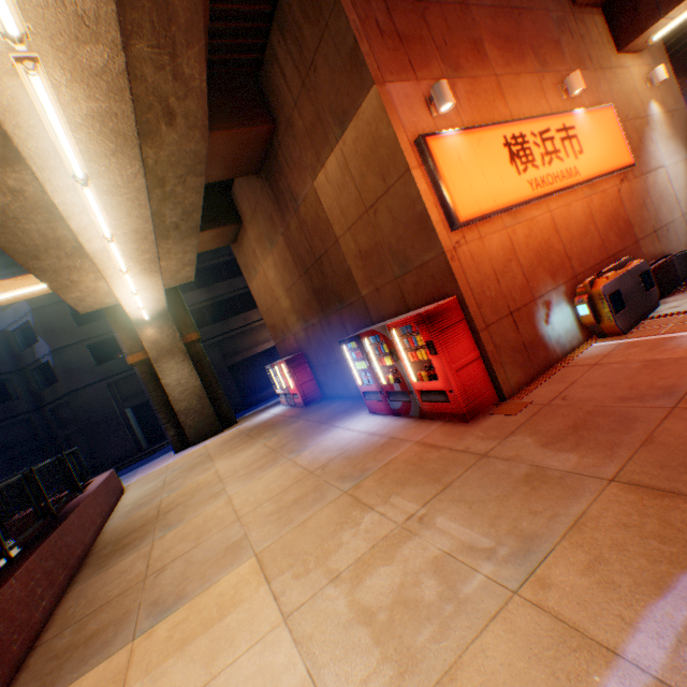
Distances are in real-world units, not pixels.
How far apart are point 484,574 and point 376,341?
5065 mm

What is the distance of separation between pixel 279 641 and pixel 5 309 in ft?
104

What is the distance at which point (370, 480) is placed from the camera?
17.3 ft

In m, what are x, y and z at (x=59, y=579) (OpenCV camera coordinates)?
(-5.01, 4.16, 6.07)

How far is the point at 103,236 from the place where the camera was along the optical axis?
746 cm

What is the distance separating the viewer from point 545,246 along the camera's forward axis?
23.2 ft

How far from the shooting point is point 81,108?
14.3 ft

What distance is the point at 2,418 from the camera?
2236 cm

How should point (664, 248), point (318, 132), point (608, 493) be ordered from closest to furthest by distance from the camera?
point (608, 493), point (318, 132), point (664, 248)

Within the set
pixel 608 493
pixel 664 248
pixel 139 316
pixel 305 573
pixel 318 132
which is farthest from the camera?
pixel 139 316

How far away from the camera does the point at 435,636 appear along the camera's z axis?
8.26 ft

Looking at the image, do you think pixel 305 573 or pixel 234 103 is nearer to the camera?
pixel 305 573

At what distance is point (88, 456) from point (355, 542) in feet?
91.5

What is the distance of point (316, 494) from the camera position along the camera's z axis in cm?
562

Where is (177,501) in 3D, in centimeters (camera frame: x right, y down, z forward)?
(-409, 391, 848)

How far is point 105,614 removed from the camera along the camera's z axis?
188 inches

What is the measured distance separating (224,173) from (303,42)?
4.13m

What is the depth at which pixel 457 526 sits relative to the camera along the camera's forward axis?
351cm

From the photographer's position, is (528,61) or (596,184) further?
(596,184)

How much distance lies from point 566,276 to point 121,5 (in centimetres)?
864

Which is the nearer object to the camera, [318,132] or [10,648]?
[10,648]

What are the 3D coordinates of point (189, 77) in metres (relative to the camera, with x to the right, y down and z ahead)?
(-2.56, -4.42, 5.72)

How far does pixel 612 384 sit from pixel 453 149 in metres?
4.57
